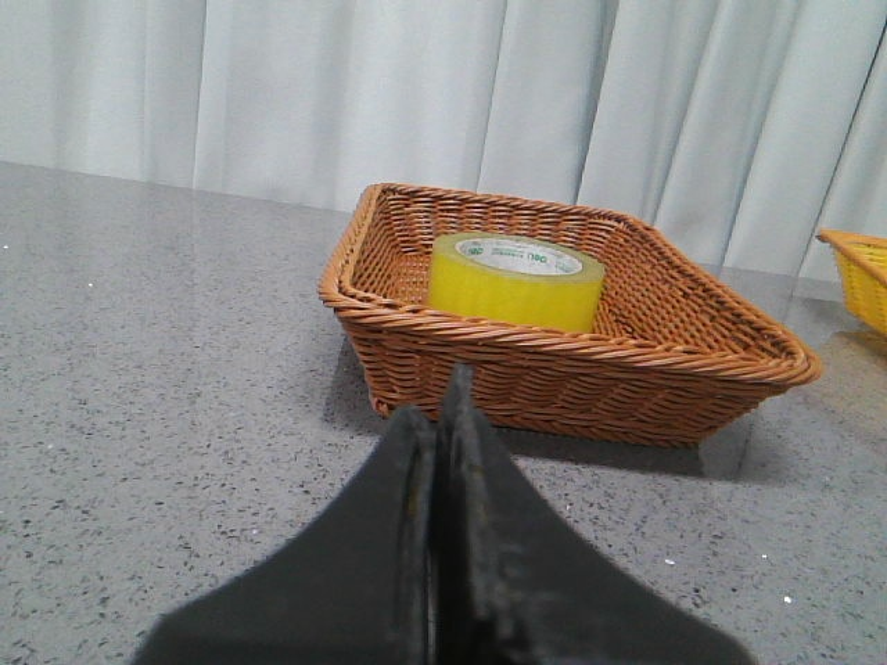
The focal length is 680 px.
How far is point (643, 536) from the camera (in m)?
0.283
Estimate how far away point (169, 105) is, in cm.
73.9
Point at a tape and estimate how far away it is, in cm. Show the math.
Position in the image: (516, 280)
Edge pixels: (431, 266), (601, 293)
Span in pixels = √((601 - 431)² + (293 - 266)²) = 172 px
Physical span ≈ 10.5 cm
Distance = focal length · physical span / span in pixels = 680 · 10.5 / 172 = 41.5 cm
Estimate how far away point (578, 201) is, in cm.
77.5
